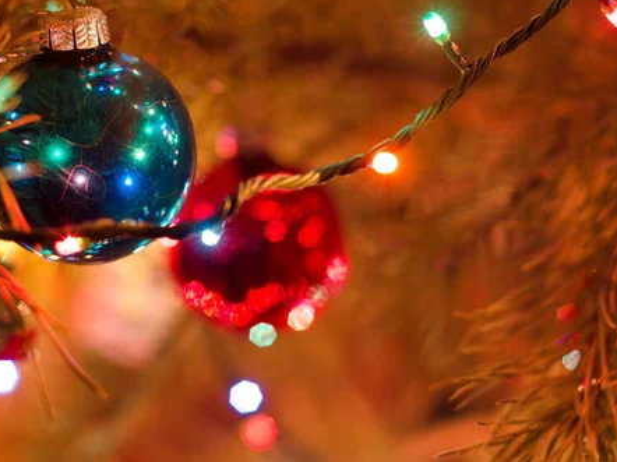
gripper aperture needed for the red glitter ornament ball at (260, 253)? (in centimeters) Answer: 6.7 centimeters
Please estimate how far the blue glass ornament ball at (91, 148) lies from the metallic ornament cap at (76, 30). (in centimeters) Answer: 3.2 centimeters
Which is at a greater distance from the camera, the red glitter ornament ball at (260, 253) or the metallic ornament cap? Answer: the red glitter ornament ball
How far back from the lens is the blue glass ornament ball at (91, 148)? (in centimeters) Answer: 27.8 centimeters
